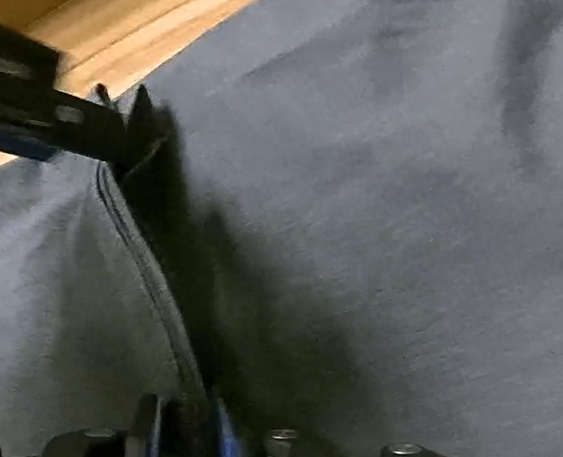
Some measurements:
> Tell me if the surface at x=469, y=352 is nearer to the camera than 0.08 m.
no
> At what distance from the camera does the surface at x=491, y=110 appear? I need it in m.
0.183 m
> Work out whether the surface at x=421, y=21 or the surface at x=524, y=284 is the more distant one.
the surface at x=421, y=21
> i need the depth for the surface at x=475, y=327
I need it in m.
0.142 m
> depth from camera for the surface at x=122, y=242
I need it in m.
0.193 m
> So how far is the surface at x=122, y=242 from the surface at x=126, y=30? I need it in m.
0.189 m
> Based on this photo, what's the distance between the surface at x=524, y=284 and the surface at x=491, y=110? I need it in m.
0.068 m
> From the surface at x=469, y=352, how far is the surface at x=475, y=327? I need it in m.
0.007 m
